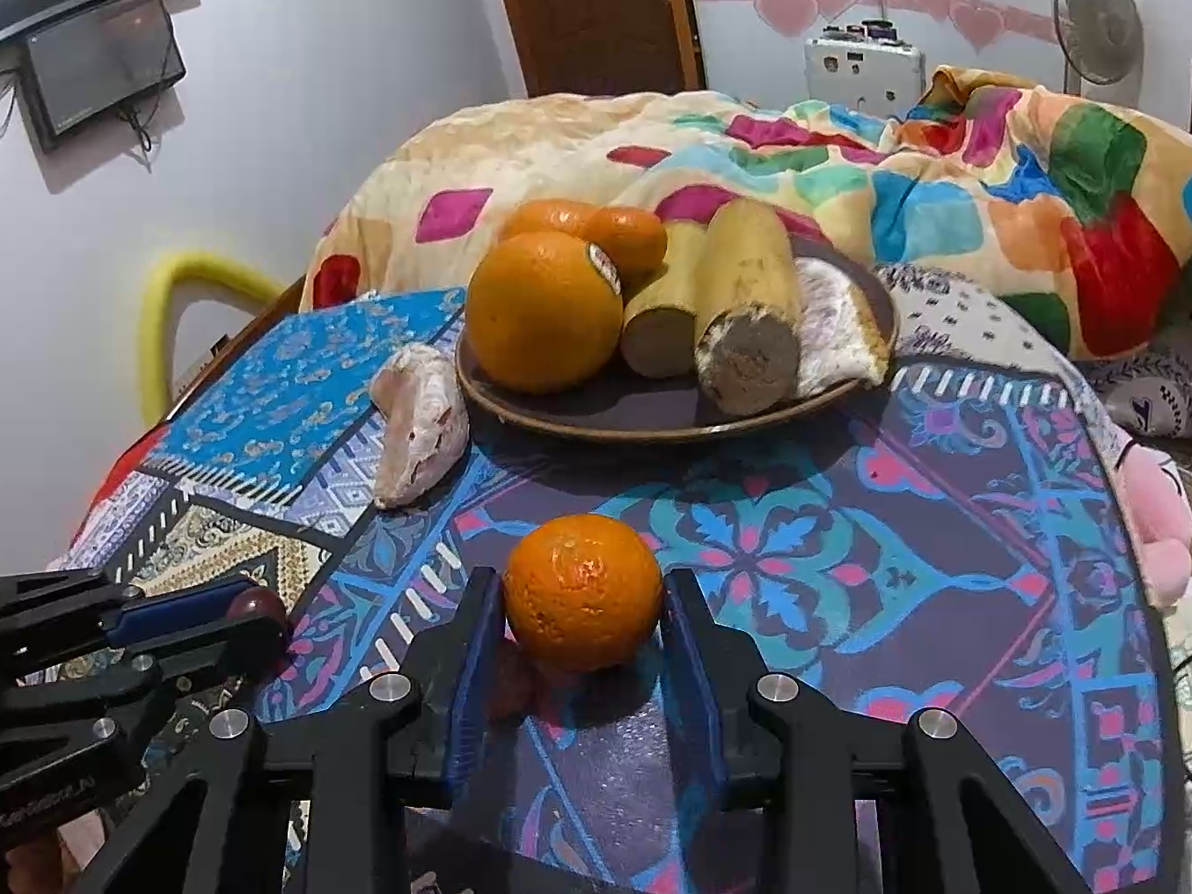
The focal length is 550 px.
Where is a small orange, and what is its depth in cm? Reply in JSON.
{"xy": [581, 579], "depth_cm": 11.0}
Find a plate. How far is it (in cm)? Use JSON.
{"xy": [619, 405], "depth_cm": 20.2}
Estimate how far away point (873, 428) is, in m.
0.173
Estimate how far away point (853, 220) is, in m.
0.408
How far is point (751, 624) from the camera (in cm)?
13.3
